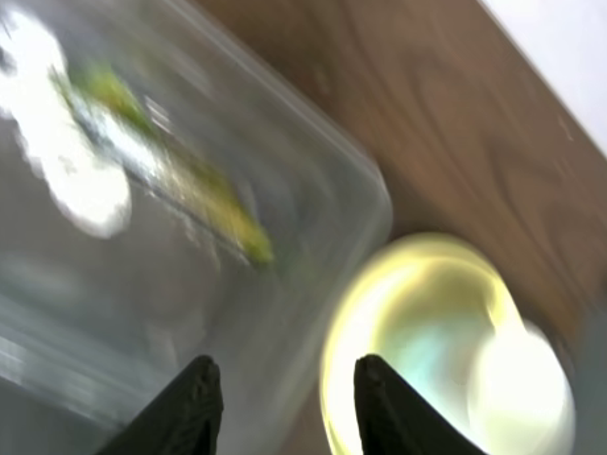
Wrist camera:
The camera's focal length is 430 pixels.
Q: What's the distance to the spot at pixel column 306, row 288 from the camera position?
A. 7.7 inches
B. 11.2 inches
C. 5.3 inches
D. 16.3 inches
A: B
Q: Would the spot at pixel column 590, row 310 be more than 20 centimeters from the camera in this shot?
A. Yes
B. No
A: A
